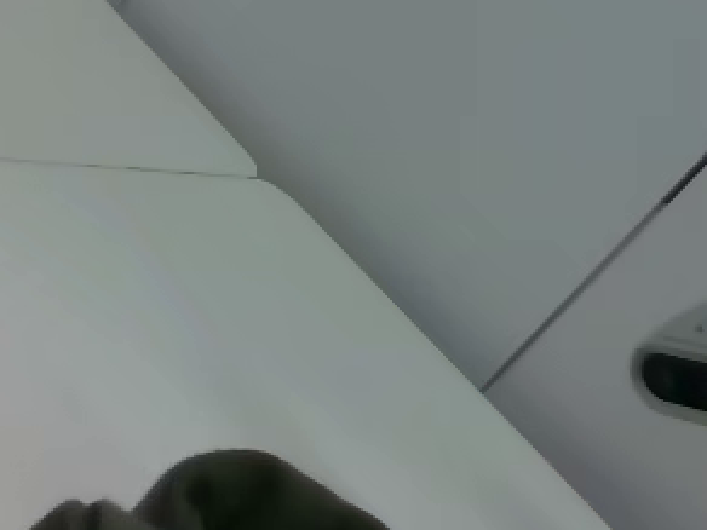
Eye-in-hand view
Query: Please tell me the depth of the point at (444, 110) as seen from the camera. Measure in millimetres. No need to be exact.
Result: It's about 981 millimetres away.
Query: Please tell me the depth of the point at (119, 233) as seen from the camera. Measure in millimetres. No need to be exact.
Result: It's about 742 millimetres away.
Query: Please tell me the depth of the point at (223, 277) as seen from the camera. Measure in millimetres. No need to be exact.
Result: It's about 792 millimetres away.
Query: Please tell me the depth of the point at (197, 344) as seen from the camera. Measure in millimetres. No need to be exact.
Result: It's about 705 millimetres away.
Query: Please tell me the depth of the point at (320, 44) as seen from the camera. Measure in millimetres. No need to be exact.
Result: It's about 1011 millimetres away.
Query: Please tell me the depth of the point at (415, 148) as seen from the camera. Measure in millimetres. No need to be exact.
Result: It's about 990 millimetres away.
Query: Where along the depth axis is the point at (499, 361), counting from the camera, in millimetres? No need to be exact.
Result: The camera is 975 millimetres from the point at (499, 361).
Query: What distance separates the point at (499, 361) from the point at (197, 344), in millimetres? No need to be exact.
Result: That's roughly 320 millimetres.
